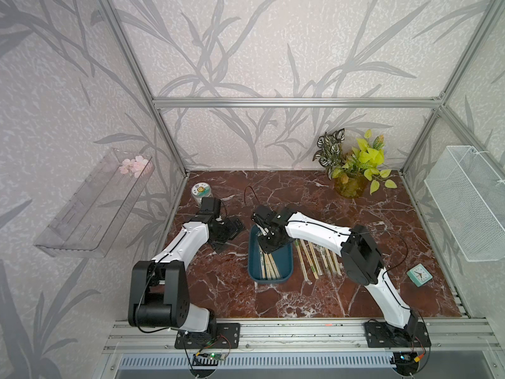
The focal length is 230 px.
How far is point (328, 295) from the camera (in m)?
0.837
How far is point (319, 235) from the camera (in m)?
0.596
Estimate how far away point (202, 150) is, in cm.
117.0
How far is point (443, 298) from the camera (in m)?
0.829
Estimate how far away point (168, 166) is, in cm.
112.9
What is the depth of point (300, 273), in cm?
89.3
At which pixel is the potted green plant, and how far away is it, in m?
(349, 170), 0.981 m
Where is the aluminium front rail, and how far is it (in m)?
(448, 335), 0.764 m
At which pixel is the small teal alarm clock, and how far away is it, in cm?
(418, 273), 86.0 cm
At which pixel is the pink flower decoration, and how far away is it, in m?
(139, 165), 0.772 m
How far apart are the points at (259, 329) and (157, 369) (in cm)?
31.8
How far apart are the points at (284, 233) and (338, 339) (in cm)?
40.3
